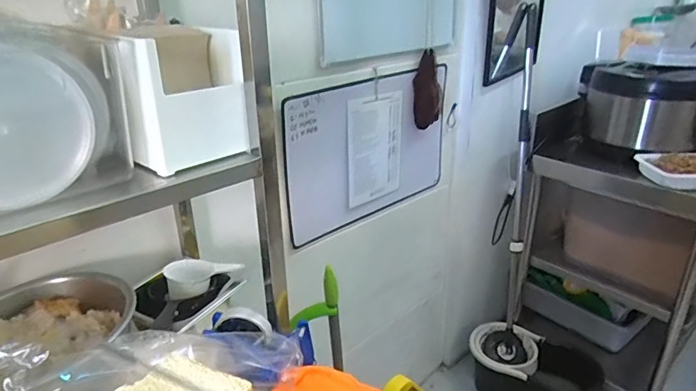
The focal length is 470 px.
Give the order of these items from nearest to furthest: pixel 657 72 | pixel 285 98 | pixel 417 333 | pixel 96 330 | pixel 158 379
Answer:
pixel 158 379, pixel 96 330, pixel 285 98, pixel 657 72, pixel 417 333

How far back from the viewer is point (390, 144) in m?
1.27

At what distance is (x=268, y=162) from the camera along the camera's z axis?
2.021 ft

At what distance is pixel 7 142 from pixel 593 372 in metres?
1.78

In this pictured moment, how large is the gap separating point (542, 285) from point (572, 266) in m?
0.28

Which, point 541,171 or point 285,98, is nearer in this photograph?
point 285,98

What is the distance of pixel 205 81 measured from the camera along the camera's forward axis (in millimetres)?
641

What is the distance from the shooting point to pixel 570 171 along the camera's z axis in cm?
144.5

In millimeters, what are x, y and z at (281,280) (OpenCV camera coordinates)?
(-99, 125, 694)

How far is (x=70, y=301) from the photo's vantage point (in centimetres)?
70.9

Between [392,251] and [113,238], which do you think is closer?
[113,238]

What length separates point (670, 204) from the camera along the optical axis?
4.206ft

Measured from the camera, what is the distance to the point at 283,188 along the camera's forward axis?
42.90 inches

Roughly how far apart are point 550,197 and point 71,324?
1404 millimetres

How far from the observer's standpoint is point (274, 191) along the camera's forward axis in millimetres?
639

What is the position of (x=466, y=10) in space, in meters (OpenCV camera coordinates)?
(0.327, -0.508, 1.291)

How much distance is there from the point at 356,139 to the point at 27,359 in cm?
86.3

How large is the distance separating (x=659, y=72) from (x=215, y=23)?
128.3cm

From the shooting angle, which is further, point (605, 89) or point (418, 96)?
point (605, 89)

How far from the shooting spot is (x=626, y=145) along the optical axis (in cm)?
144.3

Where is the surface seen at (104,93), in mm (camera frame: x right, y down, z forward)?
(-263, -111, 506)

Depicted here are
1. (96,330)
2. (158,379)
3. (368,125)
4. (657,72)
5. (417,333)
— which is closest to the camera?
(158,379)

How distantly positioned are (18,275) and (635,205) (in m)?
1.50
